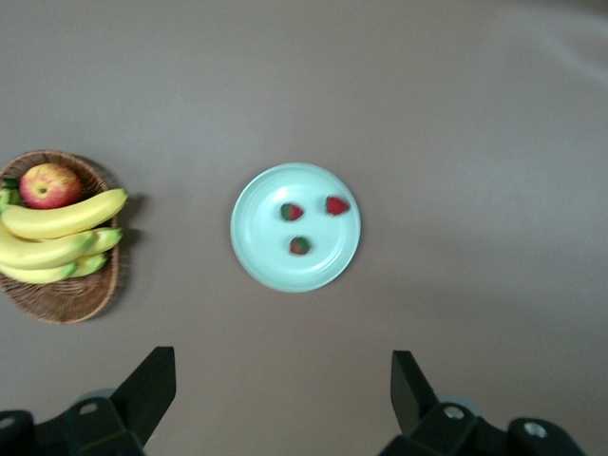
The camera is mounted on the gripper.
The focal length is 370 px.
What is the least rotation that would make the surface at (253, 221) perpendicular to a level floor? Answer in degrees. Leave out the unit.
71
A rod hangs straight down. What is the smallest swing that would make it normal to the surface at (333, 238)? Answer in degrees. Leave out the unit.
6
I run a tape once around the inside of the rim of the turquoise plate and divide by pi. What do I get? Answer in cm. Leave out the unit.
19.0
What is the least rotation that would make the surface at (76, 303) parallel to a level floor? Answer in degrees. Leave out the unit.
30
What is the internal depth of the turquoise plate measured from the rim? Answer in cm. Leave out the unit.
2.0
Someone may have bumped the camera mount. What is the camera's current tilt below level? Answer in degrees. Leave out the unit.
83
